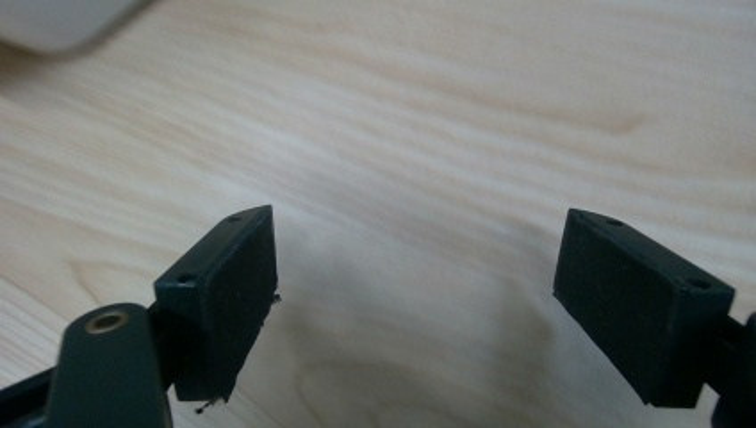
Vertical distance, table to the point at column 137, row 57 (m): 0.000
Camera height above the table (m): 0.112
